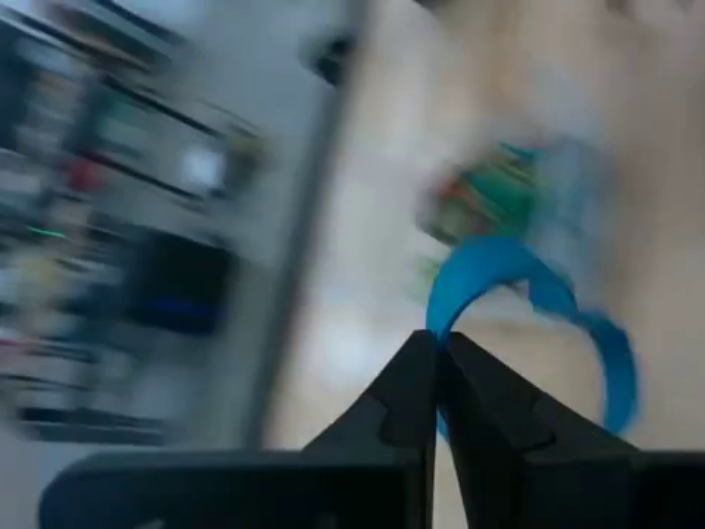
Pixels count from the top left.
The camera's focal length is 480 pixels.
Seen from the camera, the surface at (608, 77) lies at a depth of 30.4 cm.
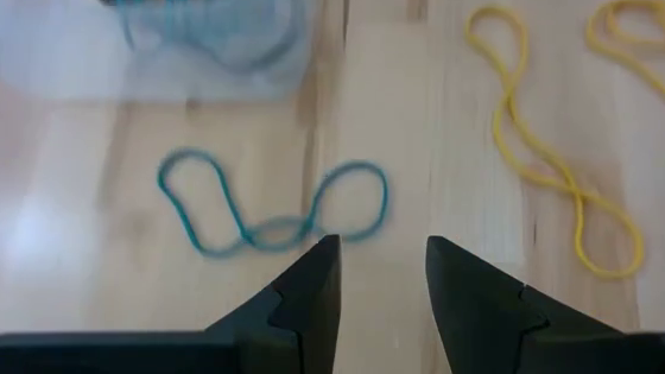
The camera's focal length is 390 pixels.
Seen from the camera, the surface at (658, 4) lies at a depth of 18.1 cm.
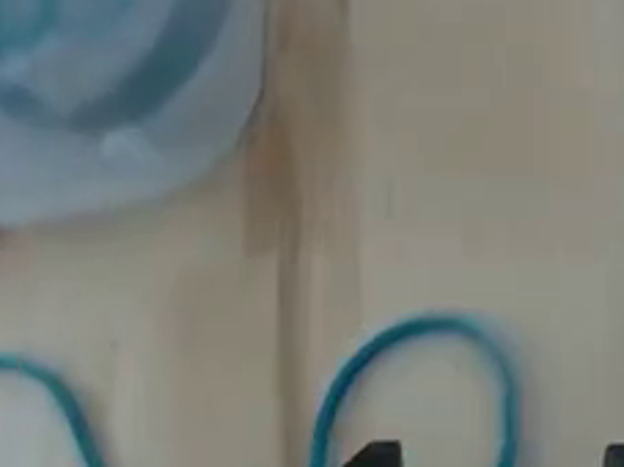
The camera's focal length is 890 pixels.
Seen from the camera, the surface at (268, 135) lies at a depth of 18.3 cm.
